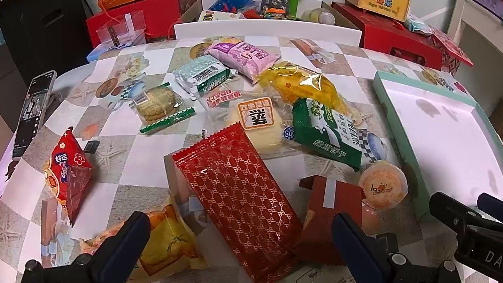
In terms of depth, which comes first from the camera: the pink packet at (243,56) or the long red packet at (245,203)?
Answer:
The long red packet
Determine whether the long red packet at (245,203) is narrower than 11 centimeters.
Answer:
Yes
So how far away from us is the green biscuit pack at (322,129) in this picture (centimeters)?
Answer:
17.2 centimeters
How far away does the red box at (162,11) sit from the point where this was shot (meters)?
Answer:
0.437 meters
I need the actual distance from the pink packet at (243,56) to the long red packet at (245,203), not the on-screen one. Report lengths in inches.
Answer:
8.1 inches
